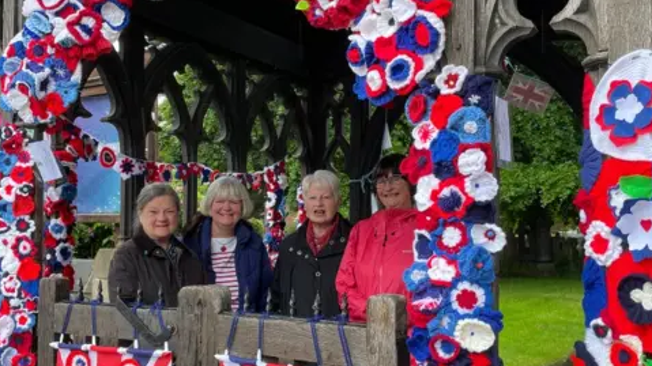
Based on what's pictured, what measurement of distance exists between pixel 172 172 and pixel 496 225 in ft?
13.7

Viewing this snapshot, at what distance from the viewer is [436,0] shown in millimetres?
3157

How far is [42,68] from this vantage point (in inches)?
173

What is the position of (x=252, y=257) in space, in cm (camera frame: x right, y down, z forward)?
(-42, 43, 425)

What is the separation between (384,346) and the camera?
2.84 m

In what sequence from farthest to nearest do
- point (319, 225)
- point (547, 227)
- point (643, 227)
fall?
point (547, 227), point (319, 225), point (643, 227)

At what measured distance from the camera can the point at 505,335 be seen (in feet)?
34.1

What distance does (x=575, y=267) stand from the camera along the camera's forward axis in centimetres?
2352

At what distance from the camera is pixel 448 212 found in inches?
118

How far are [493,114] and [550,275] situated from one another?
18557mm

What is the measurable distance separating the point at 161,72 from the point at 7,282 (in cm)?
292

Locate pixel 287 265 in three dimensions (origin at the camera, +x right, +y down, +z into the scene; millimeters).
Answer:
(-212, 461, 4135)

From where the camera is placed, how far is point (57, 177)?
4.48m

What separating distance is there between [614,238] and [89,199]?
687cm

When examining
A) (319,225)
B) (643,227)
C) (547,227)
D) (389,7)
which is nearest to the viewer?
(643,227)

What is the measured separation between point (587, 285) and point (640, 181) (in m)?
0.45

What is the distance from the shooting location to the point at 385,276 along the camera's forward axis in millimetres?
3744

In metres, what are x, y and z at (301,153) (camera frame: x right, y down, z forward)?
(-0.27, -0.33, 8.26)

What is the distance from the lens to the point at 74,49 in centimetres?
443

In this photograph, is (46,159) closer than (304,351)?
No

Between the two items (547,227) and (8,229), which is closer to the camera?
(8,229)

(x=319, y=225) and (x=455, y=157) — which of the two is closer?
(x=455, y=157)

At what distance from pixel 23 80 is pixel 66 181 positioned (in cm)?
95
